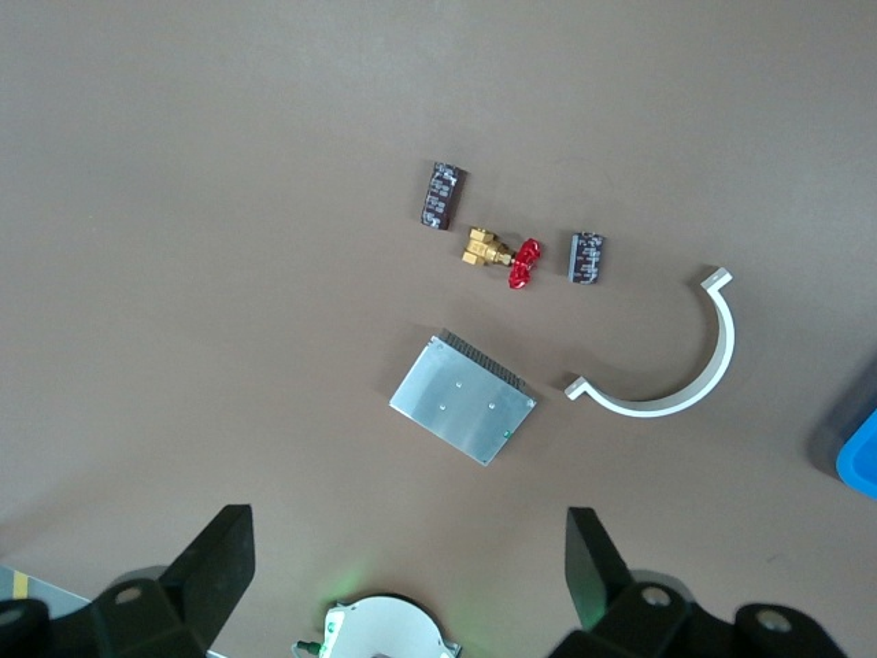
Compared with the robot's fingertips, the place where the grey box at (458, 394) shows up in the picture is higher.
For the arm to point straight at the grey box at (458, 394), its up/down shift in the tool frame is 3.7 centimeters down.
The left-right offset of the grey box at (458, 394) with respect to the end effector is 2.6 centimeters right.
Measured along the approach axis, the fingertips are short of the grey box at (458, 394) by 40.6 centimeters.
